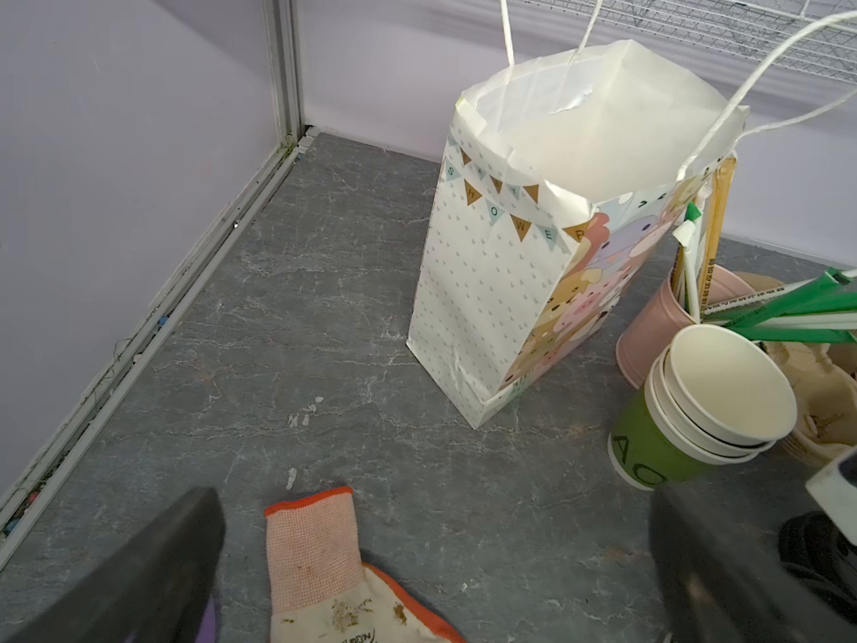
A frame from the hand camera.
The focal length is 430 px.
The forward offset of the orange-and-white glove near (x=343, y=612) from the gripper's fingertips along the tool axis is 104 mm.
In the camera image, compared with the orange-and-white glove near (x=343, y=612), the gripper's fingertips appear higher.
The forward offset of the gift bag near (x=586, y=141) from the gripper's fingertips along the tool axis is 378 mm.
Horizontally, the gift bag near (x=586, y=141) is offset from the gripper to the right.
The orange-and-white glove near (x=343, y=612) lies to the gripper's left.
